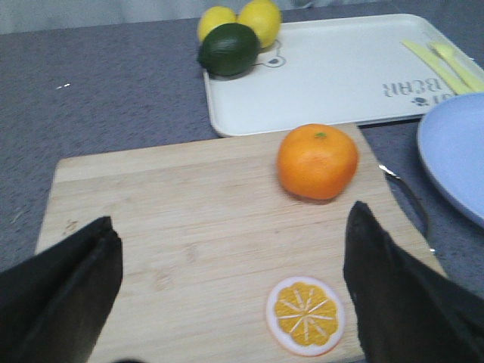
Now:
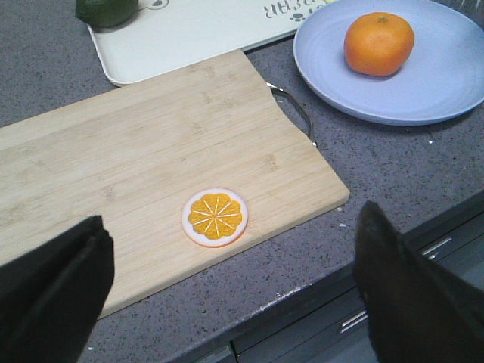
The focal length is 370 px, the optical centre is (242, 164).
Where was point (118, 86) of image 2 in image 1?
[221, 136]
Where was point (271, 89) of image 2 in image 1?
[385, 174]
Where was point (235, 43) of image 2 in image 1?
[350, 116]
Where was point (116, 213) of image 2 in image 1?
[194, 278]
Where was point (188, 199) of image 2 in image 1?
[276, 282]
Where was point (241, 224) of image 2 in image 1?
[336, 333]
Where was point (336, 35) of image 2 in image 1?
[465, 128]
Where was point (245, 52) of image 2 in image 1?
[359, 127]
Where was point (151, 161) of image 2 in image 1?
[242, 225]
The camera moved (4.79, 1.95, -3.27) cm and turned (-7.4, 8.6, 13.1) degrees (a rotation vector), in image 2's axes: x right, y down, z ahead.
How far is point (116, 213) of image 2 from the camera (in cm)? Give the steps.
Match in image 1: (194, 278)
Lens distortion: small
With the camera's turn undone = (194, 278) rotated by (7.4, -8.6, -13.1) degrees = (161, 244)
Shift in x = 161 - 116 = 45 px
Pixels from centre = 161 - 242 = -81 px
Depth = (focal length * move right - pixels from centre * move ahead) / shift = (370 * 4.79 - (-81) * (-3.27)) / 45 = (1772.3 - 264.87) / 45 = 1507.43 / 45 = 33.5 cm
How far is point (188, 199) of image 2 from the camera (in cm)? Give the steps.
Match in image 1: (276, 282)
Lens distortion: small
With the camera's turn undone = (276, 282) rotated by (7.4, -8.6, -13.1) degrees = (240, 227)
Shift in x = 240 - 188 = 52 px
Pixels from centre = 240 - 242 = -2 px
Depth = (focal length * move right - pixels from centre * move ahead) / shift = (370 * 4.79 - (-2) * (-3.27)) / 52 = (1772.3 - 6.54) / 52 = 1765.76 / 52 = 34.0 cm
